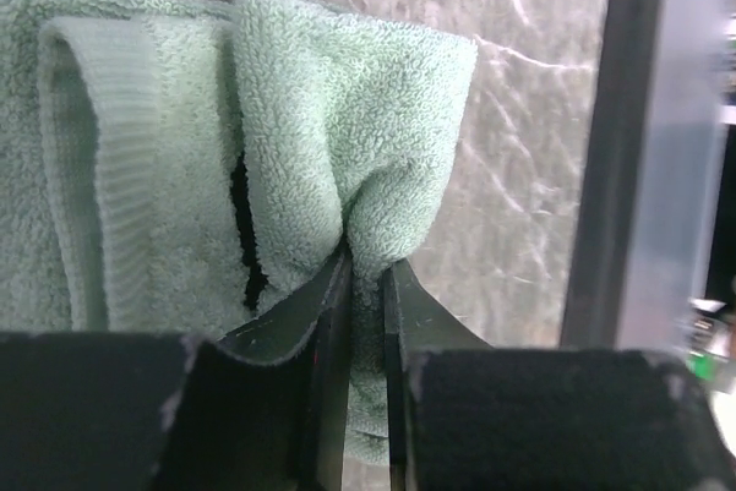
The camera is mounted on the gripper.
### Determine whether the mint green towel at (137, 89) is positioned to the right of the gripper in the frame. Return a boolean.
false

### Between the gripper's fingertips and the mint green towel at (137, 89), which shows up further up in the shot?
the mint green towel at (137, 89)

